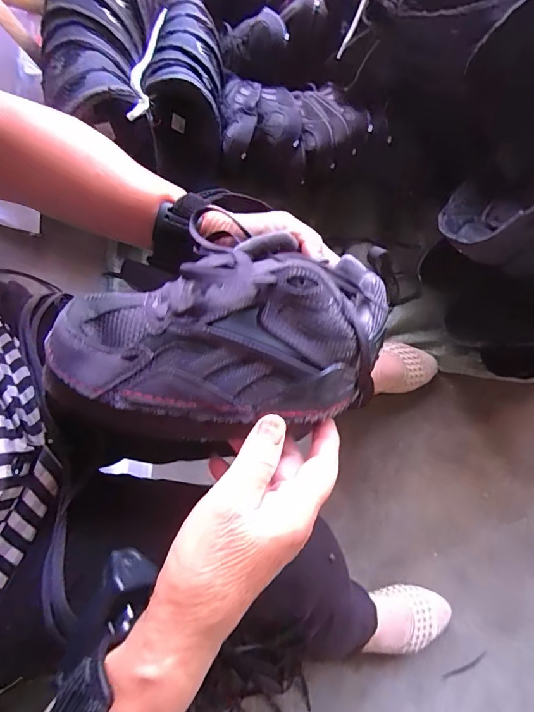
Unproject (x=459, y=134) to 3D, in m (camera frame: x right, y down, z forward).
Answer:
(0.284, -0.327, 0.584)

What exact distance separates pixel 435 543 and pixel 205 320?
620 mm

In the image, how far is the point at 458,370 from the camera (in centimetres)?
73.4

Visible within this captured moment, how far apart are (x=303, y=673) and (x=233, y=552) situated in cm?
62.3

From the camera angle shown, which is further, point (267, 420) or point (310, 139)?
point (310, 139)

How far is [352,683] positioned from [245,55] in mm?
1113

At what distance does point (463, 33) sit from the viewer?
18.48 inches

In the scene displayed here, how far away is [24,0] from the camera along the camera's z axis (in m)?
0.632

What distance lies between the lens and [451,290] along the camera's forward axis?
2.200ft

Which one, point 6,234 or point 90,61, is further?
point 6,234

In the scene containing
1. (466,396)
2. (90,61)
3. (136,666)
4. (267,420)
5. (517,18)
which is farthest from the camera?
(466,396)

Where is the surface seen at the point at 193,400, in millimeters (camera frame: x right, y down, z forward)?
(-46, 28, 246)

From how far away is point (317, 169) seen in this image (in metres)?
0.733

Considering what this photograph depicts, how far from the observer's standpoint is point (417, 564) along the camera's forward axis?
646mm

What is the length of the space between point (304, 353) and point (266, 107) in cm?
66.5

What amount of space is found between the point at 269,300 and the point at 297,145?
0.566 m

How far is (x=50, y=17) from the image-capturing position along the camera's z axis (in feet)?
1.984

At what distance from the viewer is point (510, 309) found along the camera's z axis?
2.050 feet

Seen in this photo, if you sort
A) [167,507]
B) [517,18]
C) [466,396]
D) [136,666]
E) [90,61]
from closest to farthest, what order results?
[136,666] → [167,507] → [517,18] → [90,61] → [466,396]

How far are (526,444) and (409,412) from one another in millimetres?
216

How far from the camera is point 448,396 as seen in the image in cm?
73.4

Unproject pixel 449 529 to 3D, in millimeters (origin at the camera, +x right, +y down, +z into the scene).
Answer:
(308, 293, 668)

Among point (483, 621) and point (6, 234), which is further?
point (6, 234)
